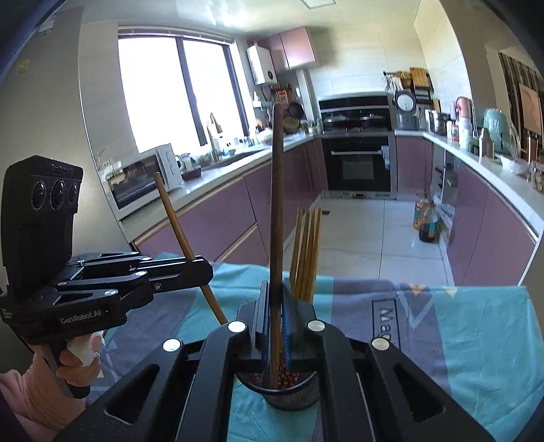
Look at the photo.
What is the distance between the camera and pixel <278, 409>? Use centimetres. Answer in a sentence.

The estimated depth of pixel <278, 409> from the camera is 17.3 cm.

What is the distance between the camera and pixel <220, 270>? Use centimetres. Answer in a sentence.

The estimated depth of pixel <220, 270> from the camera is 41.5 cm.

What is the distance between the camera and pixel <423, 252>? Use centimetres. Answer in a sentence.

The estimated depth of pixel <423, 252> from the camera is 123.8 cm.

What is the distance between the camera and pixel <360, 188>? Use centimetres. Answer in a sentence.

The estimated depth of pixel <360, 188> from the camera is 211.8 cm.

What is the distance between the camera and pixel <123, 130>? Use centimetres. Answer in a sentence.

The estimated depth of pixel <123, 130> from the camera is 90.5 cm.

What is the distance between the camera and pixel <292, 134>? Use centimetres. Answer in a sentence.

The estimated depth of pixel <292, 134> from the camera is 226.2 cm.

